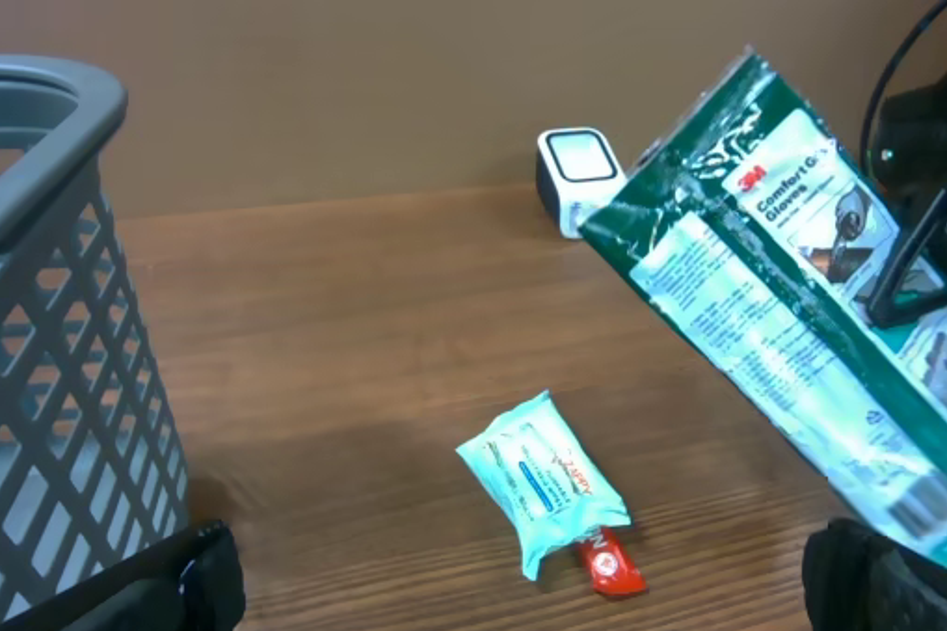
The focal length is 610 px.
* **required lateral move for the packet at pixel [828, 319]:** Right
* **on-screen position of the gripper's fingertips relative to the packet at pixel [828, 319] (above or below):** Below
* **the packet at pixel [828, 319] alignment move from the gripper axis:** 15.7 cm right and 6.0 cm down
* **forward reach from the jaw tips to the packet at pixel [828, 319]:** 22.2 cm
